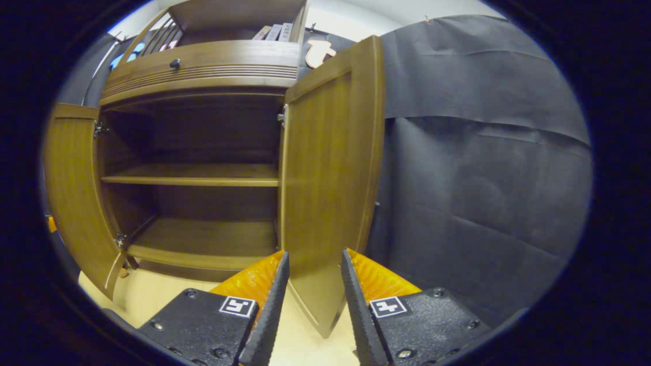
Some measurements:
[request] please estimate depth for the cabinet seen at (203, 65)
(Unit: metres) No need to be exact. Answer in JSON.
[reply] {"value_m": 0.25}
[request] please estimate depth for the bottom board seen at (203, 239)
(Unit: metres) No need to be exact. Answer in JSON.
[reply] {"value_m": 0.52}
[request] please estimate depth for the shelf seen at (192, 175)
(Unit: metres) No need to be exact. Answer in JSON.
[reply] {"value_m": 0.36}
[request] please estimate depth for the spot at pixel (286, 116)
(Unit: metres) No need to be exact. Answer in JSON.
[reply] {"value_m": 0.34}
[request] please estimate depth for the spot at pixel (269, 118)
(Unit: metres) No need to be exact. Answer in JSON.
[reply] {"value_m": 0.61}
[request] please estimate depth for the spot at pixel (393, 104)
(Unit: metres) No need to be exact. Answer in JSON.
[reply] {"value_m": 0.85}
